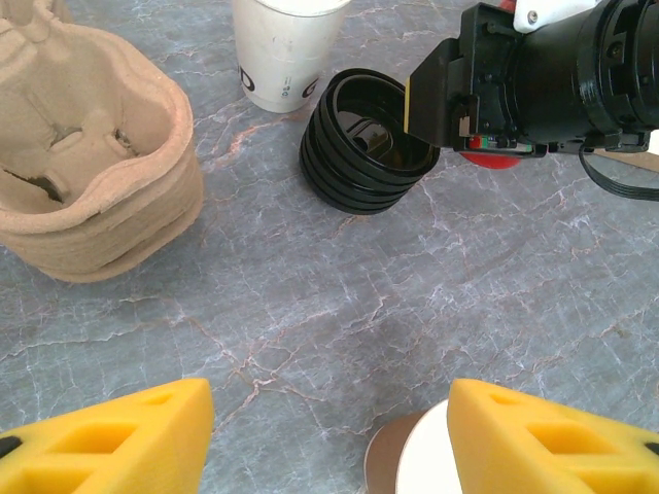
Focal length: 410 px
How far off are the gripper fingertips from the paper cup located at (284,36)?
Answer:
0.238 meters.
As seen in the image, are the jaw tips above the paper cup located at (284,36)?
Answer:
No.
